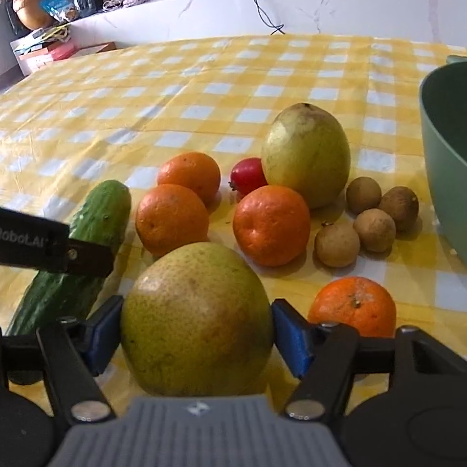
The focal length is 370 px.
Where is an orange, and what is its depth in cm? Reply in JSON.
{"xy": [271, 222], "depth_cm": 19.6}
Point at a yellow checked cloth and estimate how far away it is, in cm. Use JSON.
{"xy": [83, 121], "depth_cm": 43.8}
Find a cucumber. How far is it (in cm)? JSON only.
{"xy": [51, 298], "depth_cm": 17.6}
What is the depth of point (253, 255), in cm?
20.6
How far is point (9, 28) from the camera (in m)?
2.340
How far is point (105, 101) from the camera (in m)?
0.469
